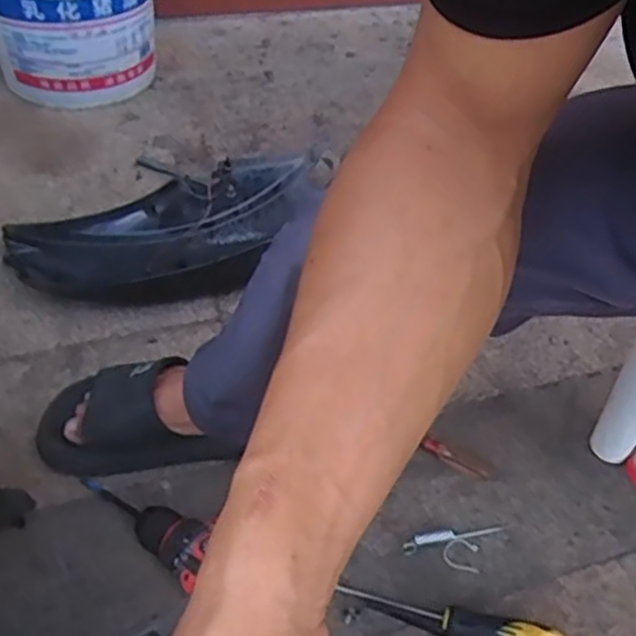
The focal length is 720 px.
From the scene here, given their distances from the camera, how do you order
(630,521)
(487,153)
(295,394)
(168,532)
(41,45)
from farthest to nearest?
(41,45) > (630,521) > (168,532) > (487,153) > (295,394)

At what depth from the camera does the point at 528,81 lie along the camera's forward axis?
0.275 meters

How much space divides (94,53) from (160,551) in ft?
2.529

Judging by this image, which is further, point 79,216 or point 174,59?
point 174,59

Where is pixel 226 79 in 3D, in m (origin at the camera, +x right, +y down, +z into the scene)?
(-0.160, -0.419, 1.240)

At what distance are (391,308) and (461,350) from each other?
0.125 feet

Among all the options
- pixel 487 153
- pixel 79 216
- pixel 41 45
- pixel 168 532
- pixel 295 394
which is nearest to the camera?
pixel 295 394

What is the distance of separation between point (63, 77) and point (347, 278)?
38.19 inches

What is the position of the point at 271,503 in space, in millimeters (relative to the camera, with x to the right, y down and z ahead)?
(-16, 62, 249)

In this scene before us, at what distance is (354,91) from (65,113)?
1.586 ft

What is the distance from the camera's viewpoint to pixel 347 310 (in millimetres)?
280

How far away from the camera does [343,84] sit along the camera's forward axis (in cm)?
126.1

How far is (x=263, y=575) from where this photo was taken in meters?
0.237

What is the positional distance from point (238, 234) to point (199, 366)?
0.353m

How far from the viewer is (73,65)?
1.083m

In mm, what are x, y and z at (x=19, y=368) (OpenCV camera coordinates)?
(-327, 55, 807)

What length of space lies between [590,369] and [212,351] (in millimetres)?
479

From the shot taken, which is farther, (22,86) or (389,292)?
(22,86)

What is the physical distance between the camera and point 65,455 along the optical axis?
2.375ft

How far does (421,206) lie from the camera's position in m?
0.286

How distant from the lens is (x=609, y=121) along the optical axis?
390mm

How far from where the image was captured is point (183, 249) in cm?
93.2

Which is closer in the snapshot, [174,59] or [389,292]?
[389,292]
